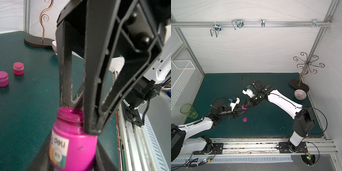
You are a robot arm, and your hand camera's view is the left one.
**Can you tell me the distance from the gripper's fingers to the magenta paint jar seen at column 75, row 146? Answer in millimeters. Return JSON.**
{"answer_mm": 38}

